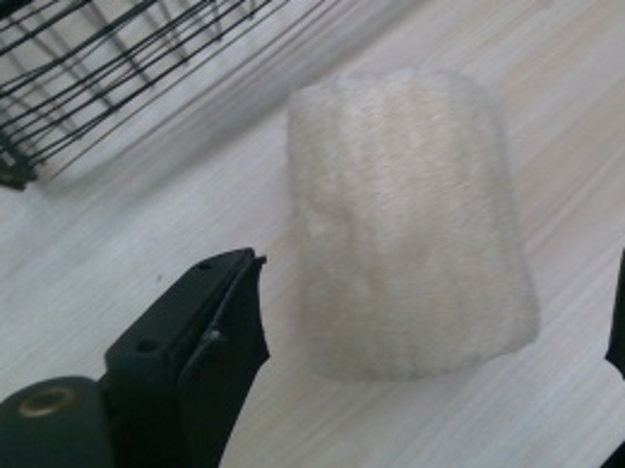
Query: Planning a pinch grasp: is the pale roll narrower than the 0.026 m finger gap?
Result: Nope
